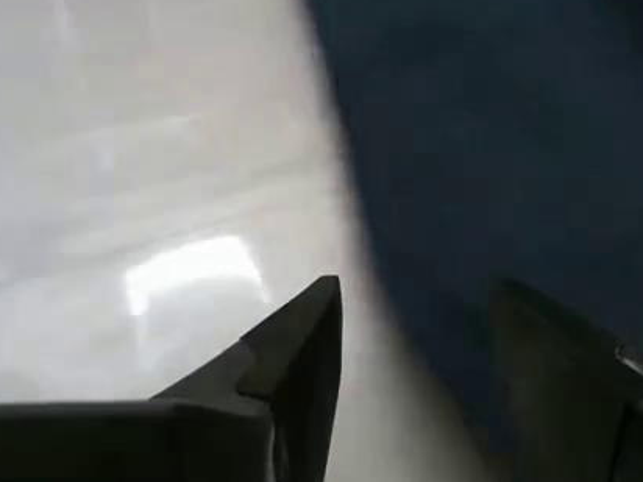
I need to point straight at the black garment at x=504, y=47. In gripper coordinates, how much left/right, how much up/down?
Right by 5.2 cm, up by 4.8 cm
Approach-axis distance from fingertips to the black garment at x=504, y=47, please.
14.8 cm
